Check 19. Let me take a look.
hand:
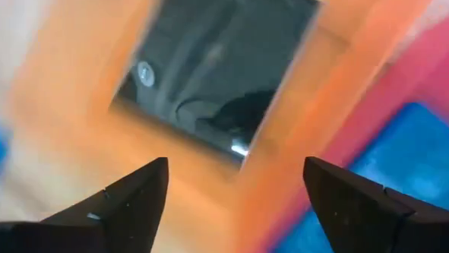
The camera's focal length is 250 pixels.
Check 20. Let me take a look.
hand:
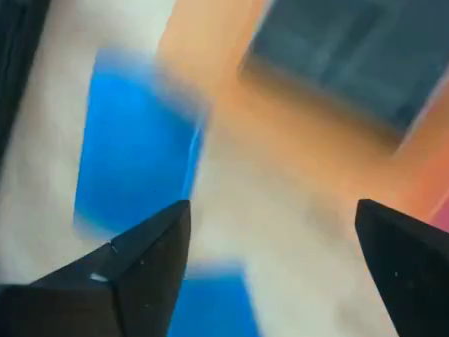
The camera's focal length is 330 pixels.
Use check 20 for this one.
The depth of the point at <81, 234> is 0.389 m.
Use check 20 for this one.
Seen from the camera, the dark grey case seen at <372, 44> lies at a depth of 0.201 m.
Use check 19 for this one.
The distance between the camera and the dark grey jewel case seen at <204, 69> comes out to 0.208 m.
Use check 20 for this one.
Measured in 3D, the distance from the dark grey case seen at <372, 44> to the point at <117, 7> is 0.237 m.
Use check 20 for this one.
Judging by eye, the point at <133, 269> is 0.065 m from the camera.
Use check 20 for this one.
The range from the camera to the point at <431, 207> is 0.196 m.
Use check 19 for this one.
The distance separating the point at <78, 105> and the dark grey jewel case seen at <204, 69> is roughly 0.126 m.
